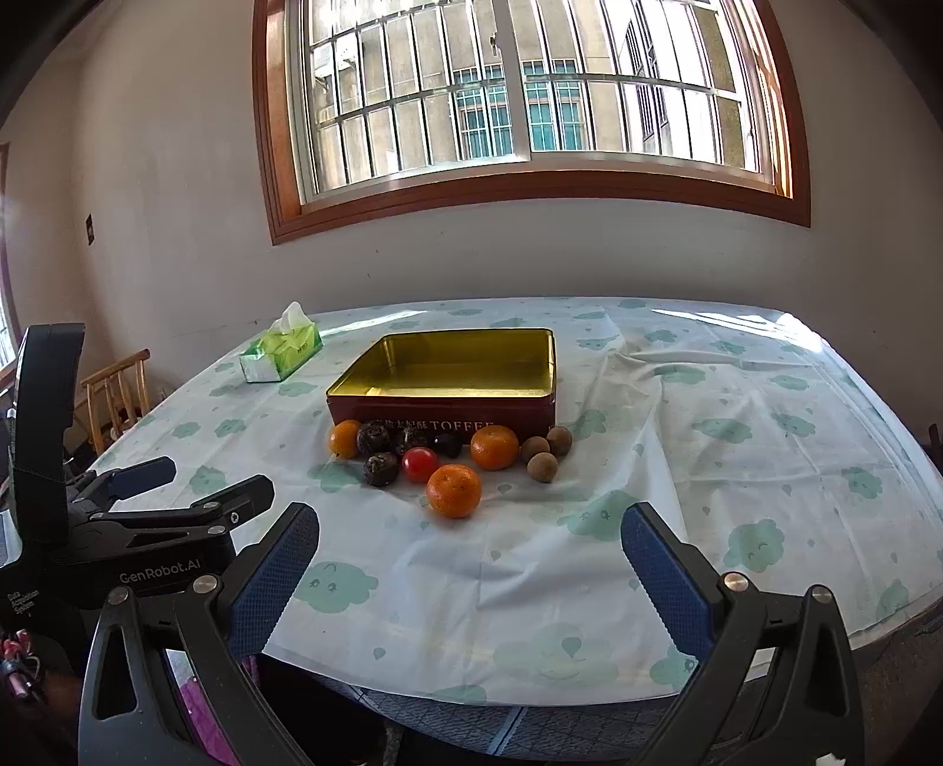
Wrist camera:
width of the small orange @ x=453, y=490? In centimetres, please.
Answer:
4.0 centimetres
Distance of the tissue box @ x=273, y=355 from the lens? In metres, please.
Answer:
0.519 metres
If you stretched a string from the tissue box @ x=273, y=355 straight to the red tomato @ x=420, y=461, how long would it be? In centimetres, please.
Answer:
37.3 centimetres
